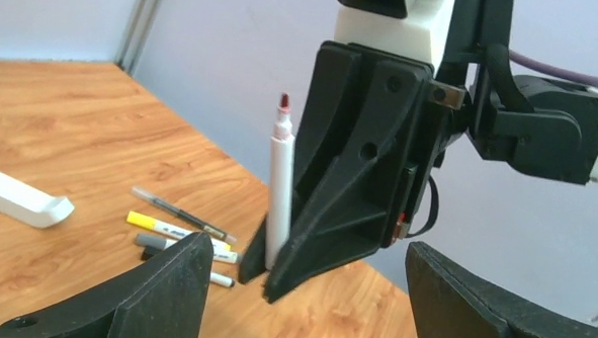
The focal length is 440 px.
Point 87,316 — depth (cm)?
Looks like 8 cm.
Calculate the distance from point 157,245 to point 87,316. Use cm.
I'd say 42 cm.
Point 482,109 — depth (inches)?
Depth: 11 in.
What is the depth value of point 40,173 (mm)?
Around 481 mm.
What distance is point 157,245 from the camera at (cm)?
47 cm from the camera.
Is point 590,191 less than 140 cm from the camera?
Yes
